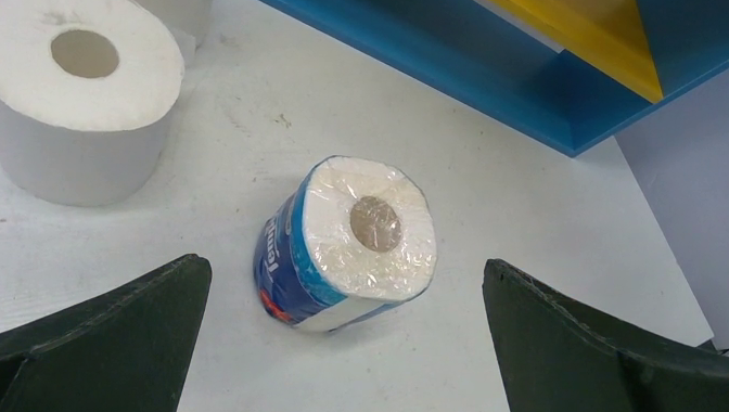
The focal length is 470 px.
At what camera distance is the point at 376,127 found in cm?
51.3

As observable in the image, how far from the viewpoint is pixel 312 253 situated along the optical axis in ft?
0.942

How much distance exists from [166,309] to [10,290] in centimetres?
25.2

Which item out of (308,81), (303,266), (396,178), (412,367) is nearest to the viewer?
(303,266)

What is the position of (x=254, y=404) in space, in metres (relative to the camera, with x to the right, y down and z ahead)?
(-0.080, 0.145, 0.337)

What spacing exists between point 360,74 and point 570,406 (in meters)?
0.487

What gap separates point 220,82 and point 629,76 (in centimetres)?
45.5

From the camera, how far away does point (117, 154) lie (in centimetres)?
28.8

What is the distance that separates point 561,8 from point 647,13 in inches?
7.84

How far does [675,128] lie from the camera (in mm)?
743

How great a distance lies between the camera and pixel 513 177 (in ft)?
1.951

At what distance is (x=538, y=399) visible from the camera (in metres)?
0.103

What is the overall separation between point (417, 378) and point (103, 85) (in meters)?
0.330

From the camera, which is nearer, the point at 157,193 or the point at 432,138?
the point at 157,193

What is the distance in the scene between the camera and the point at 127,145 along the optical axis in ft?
0.934

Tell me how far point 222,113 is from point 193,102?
26 mm

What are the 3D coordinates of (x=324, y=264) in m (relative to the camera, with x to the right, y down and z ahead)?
(-0.024, 0.035, 0.287)

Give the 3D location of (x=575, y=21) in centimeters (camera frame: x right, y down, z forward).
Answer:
(23.7, -20.7, 52.8)

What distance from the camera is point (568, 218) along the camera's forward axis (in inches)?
24.23

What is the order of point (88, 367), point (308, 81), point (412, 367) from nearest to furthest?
1. point (88, 367)
2. point (412, 367)
3. point (308, 81)

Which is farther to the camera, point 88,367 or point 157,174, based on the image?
point 157,174

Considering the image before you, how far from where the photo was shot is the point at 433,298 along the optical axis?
1.494 ft

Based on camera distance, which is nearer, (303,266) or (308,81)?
(303,266)
